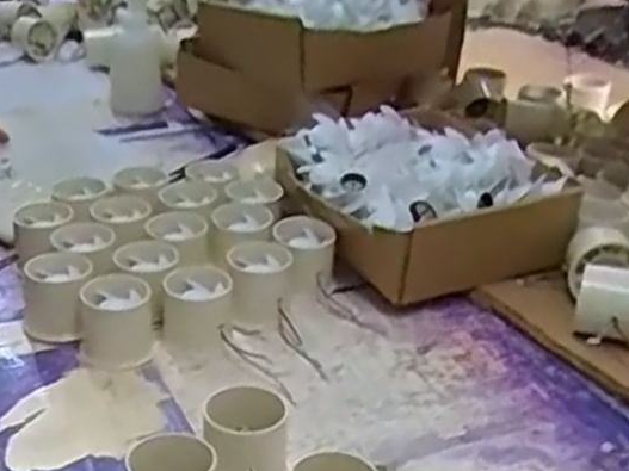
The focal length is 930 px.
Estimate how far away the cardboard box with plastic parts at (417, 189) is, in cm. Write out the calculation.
Edges: (275, 175), (570, 240)
Actual size ≈ 26.3 cm
Apparent size = sqrt((570 - 275)^2 + (240 - 175)^2) = 302 px
Depth = focal length * actual size / apparent size = 930 * 26.3 / 302 = 81.0 cm
